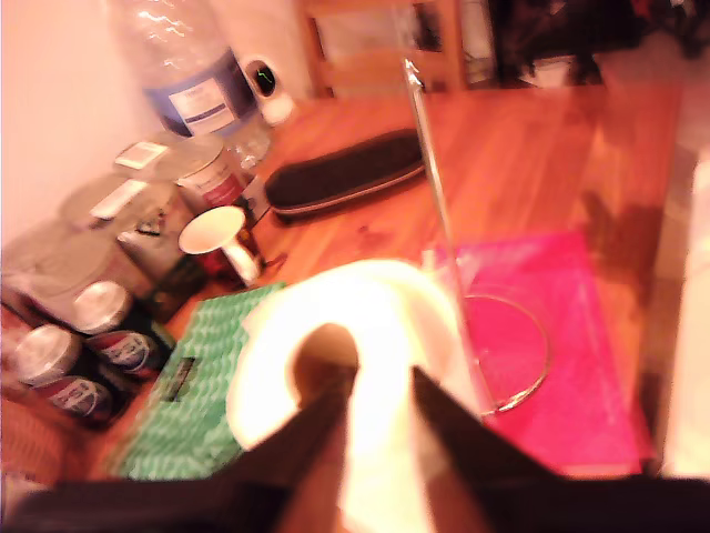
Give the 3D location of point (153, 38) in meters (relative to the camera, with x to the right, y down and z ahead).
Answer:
(-0.292, -0.326, 0.704)

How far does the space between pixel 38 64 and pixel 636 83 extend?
0.81 m

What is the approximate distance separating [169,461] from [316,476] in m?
0.41

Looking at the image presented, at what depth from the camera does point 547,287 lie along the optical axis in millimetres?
500

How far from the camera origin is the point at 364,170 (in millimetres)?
670

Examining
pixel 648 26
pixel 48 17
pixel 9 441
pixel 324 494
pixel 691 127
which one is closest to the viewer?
pixel 324 494

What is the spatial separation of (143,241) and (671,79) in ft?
2.35

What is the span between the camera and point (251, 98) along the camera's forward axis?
0.81 m

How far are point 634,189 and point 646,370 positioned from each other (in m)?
0.23

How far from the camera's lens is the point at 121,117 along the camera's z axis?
2.552 ft

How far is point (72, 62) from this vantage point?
703mm

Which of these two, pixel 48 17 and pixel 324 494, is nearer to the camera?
pixel 324 494

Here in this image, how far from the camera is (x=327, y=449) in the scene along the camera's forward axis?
3.93 inches

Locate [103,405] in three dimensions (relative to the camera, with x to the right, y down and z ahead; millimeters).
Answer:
(-272, 140, 529)

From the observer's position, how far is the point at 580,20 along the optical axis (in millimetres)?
371

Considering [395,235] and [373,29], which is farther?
[373,29]

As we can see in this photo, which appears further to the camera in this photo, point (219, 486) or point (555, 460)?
point (555, 460)

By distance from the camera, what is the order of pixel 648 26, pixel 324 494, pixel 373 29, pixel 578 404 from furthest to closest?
pixel 373 29 → pixel 578 404 → pixel 648 26 → pixel 324 494

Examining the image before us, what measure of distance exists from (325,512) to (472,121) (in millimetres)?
726

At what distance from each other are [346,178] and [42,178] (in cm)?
42.1

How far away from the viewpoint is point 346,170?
0.68 meters

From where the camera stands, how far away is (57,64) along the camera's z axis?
68.6cm

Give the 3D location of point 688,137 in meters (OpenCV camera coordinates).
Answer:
(0.381, -0.158, 0.589)
